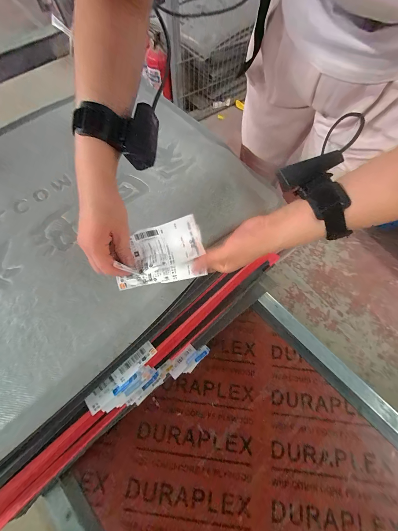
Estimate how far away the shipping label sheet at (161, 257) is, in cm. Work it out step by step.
Edge pixels: (119, 289), (203, 270)
True size: about 12.1 cm
Size in the image = sqrt((203 - 119)^2 + (289 - 270)^2) = 86 px
Focal length: about 230 px
Depth = focal length * true size / size in the image = 230 * 12.1 / 86 = 32.4 cm
